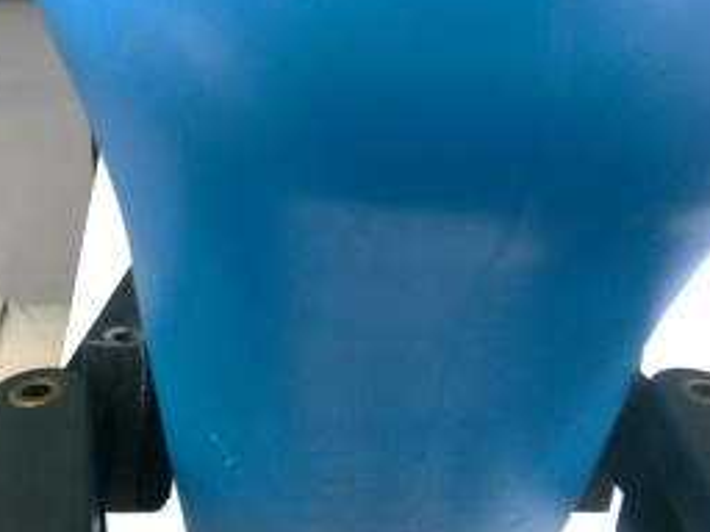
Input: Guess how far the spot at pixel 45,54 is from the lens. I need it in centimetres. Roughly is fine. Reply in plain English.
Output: 159 cm.
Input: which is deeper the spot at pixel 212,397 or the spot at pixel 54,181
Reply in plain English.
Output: That's the spot at pixel 54,181.
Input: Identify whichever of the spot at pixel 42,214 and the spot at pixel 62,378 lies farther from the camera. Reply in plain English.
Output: The spot at pixel 42,214 is further.
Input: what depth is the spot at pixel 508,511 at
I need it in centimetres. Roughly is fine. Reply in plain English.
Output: I'd say 7 cm.
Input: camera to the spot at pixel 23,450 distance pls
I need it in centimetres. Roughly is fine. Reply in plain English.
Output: About 6 cm from the camera.
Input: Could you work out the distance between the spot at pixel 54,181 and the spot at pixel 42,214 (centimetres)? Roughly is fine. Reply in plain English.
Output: 11 cm or so.
